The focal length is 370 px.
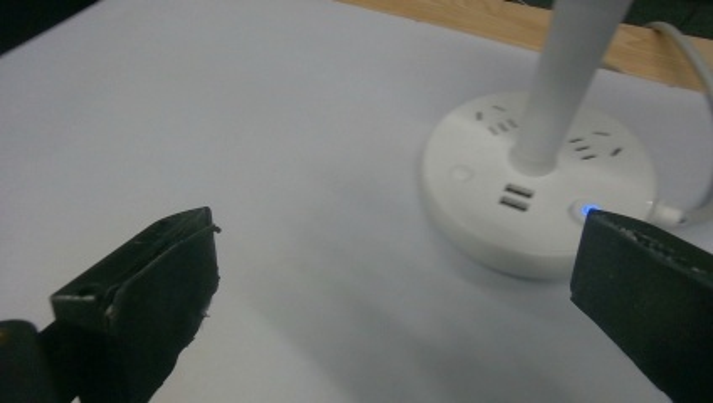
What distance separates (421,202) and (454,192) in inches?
1.43

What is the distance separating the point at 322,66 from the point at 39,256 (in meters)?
0.25

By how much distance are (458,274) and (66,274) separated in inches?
9.55

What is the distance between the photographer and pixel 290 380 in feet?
0.58

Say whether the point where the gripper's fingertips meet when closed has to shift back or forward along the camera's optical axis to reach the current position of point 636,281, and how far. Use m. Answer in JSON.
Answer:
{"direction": "back", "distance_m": 0.042}

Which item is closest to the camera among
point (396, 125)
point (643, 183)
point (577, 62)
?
point (577, 62)

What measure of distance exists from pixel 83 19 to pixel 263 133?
0.34 meters

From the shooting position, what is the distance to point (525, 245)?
6.69 inches

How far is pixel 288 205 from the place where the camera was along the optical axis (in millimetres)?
238

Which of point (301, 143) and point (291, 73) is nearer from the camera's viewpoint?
point (301, 143)

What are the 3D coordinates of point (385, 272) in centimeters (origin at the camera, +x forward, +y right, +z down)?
(20.3, 1.7, 3.9)

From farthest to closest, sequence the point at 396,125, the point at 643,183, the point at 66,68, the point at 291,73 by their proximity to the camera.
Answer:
the point at 66,68 > the point at 291,73 > the point at 396,125 > the point at 643,183

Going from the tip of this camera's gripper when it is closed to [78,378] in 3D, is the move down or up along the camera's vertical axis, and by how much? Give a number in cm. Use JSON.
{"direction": "down", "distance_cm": 2.0}

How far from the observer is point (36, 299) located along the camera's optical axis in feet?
0.74

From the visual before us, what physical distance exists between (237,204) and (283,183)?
0.03 meters

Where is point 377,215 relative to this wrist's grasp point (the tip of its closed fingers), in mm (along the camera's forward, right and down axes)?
(112, 5, 0)

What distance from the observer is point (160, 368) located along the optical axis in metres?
0.07

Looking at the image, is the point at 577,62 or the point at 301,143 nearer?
the point at 577,62

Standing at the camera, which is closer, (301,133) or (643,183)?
(643,183)

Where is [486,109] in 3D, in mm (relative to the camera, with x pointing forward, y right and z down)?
(221, 80, -56)

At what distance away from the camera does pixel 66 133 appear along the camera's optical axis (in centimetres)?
31.5

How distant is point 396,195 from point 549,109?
10.0 centimetres

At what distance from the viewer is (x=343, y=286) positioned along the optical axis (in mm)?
201

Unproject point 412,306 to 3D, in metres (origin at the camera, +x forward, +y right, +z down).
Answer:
(0.190, 0.030, 0.054)

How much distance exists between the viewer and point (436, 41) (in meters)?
0.32

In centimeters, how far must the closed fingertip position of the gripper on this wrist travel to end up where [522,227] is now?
9.5

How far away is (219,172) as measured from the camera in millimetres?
264
